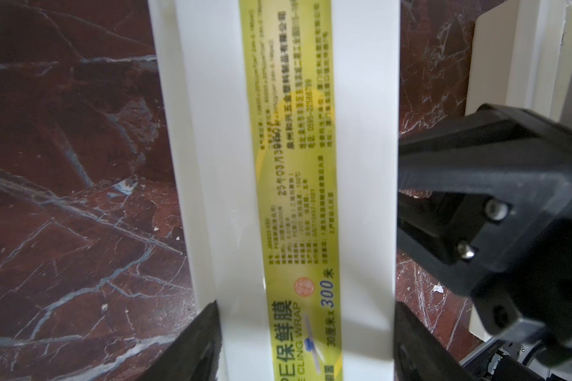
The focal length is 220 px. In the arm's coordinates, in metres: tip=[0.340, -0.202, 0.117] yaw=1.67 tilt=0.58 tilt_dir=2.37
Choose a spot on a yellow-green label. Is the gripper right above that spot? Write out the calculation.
Yellow-green label: at (286, 27)
Where the gripper would land: (307, 314)
Error right in the image ≈ -0.012 m
Error up in the image ≈ 0.103 m
Image right, in the arm's axes = (cos(yaw), sin(yaw)) = (cos(1.67), sin(1.67)) = (-0.099, 0.995)
Image up, in the arm's axes = (-sin(yaw), cos(yaw)) = (-0.995, -0.099)
Move = error right * image right + error up * image up = -0.012 * (-0.099, 0.995) + 0.103 * (-0.995, -0.099) = (-0.101, -0.022) m
Target = tip + move = (0.340, -0.202) + (-0.101, -0.022) = (0.239, -0.224) m
Length of the move = sqrt((-0.101)^2 + (-0.022)^2) = 0.103 m
Lined up (within 0.02 m)? 0.103 >= 0.02, so no
